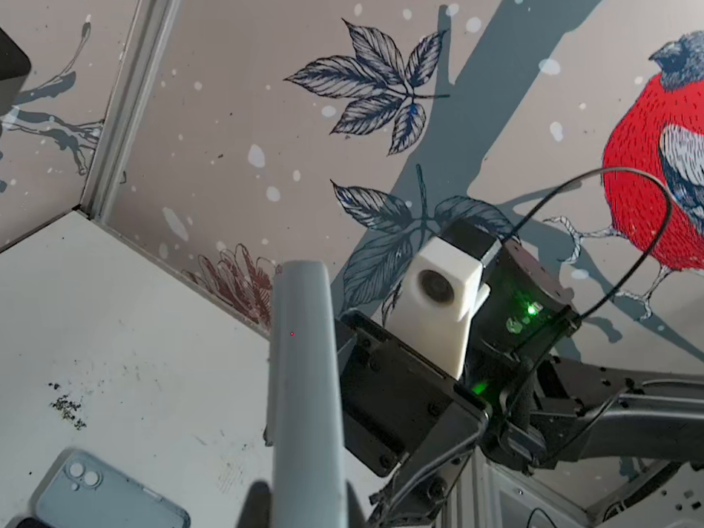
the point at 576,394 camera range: 16 in
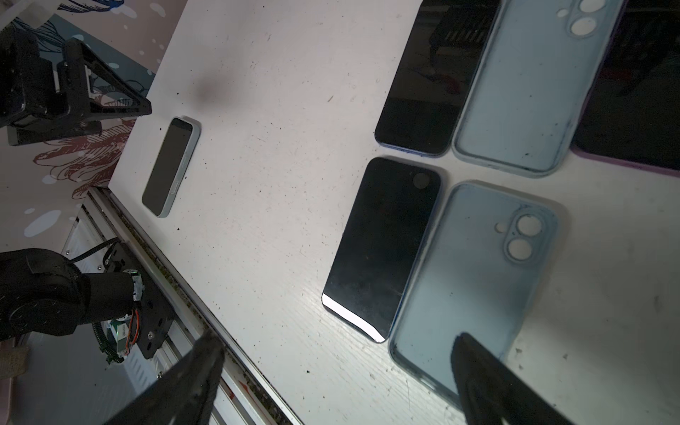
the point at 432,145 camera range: 8 in
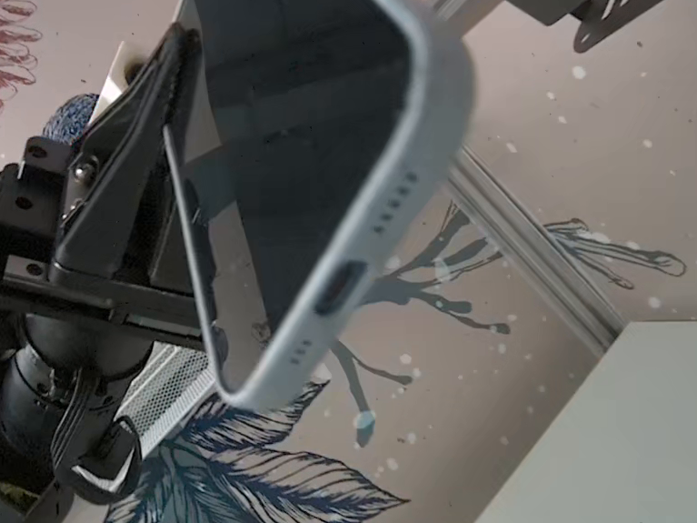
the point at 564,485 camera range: 26 in
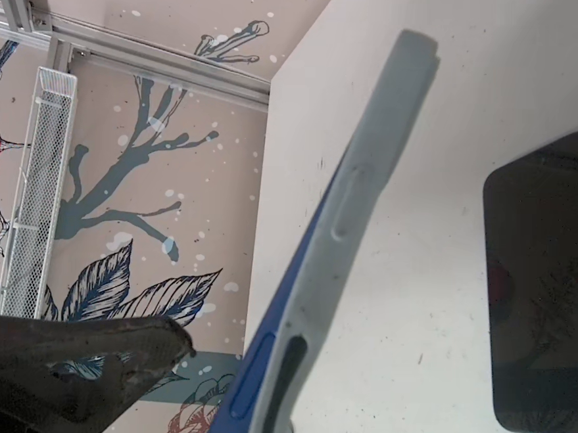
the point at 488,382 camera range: 11 in
